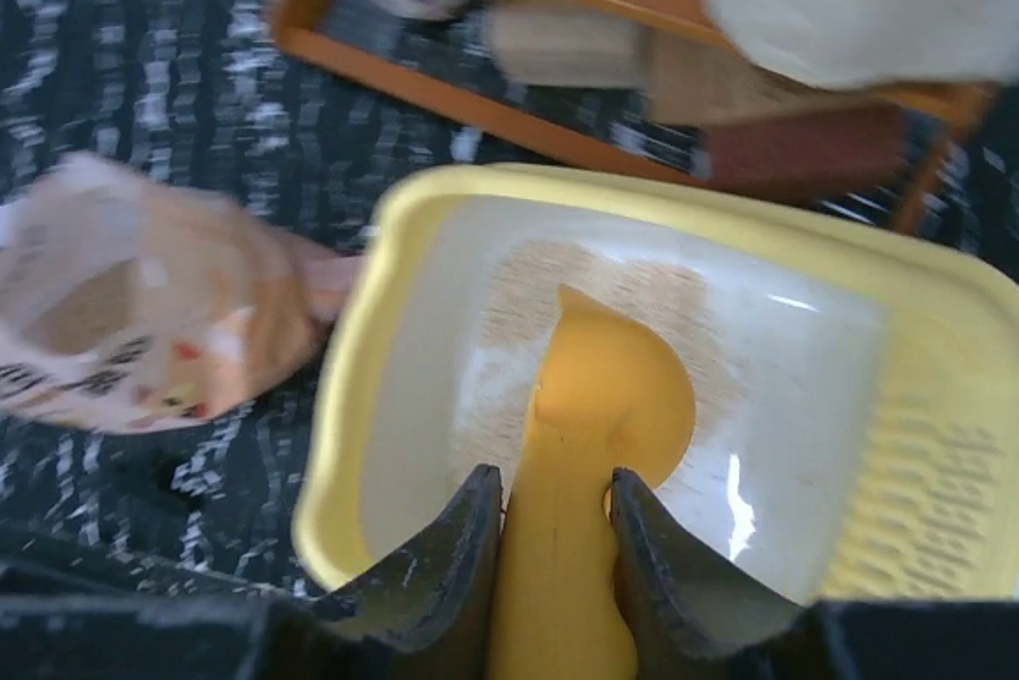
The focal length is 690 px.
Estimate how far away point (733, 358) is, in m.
0.437
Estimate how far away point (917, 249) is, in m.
0.326
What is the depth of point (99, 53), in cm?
63.4
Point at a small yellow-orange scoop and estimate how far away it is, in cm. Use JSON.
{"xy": [611, 404], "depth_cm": 17.6}
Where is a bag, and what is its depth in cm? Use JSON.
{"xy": [159, 307], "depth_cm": 39.0}
